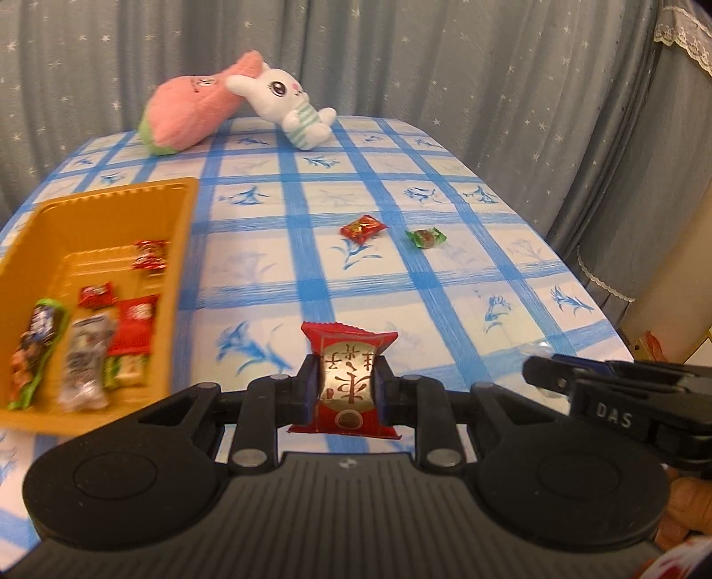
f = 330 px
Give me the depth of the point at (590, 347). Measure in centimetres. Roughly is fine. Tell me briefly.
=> That's 28 cm.
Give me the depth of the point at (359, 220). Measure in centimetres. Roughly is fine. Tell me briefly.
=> That's 37 cm.
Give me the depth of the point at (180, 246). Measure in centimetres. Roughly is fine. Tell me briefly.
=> That's 23 cm.
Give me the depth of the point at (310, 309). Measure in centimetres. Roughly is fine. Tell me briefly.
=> That's 29 cm.
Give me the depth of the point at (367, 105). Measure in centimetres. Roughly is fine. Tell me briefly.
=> That's 77 cm.
